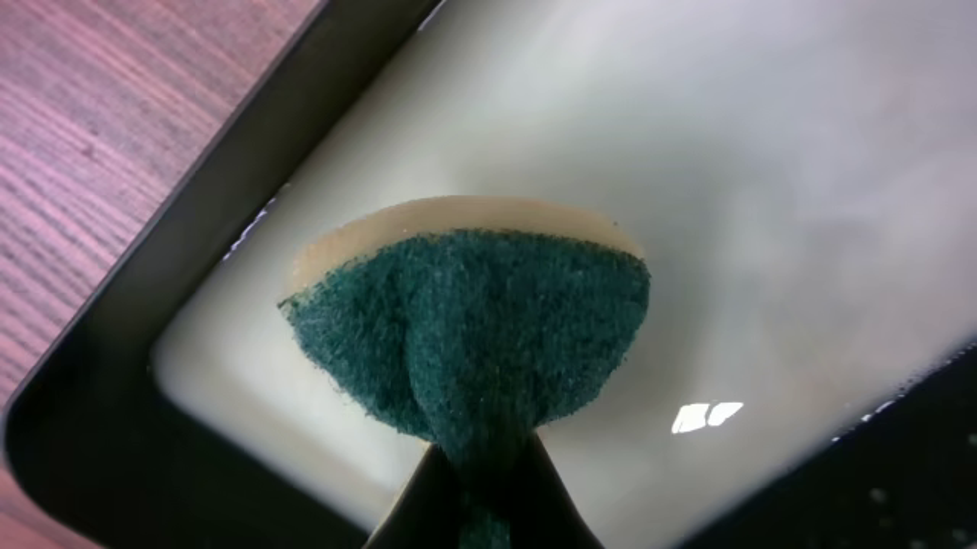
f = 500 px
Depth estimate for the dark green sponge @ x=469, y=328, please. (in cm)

7.7

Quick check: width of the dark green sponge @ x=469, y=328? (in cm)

4.2

